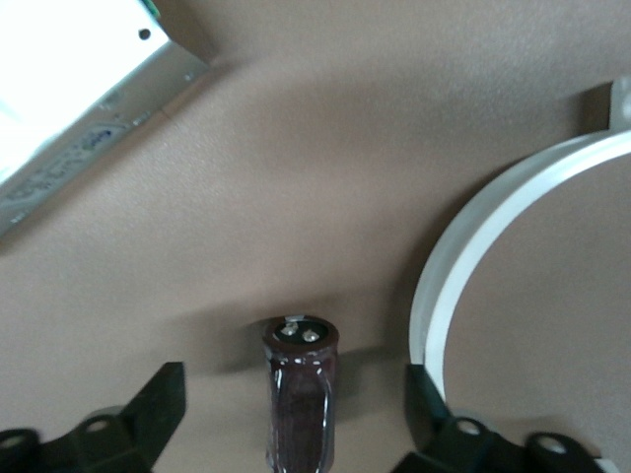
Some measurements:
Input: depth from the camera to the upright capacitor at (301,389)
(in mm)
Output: The depth of the upright capacitor at (301,389) is 143 millimeters.
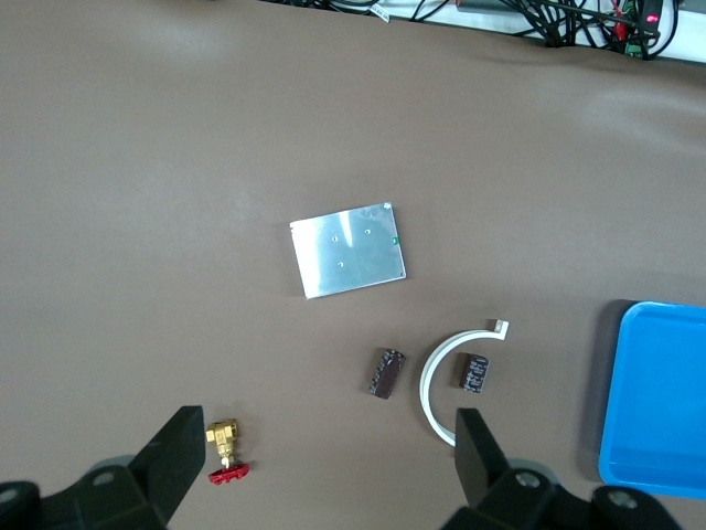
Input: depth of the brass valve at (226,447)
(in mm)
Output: The depth of the brass valve at (226,447) is 562 millimeters.
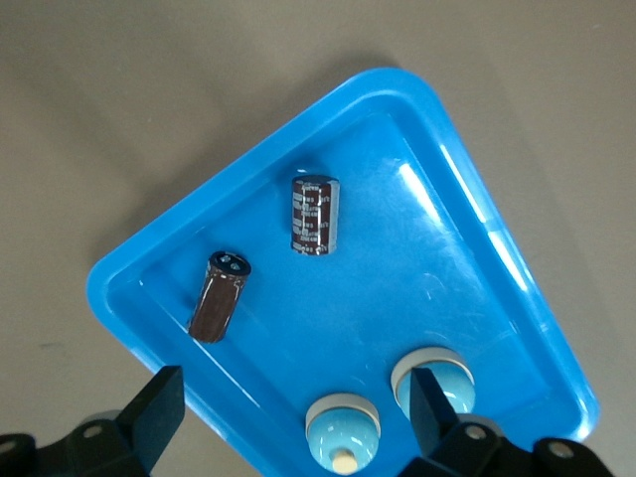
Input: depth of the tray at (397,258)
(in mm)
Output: The depth of the tray at (397,258) is 275 millimeters.
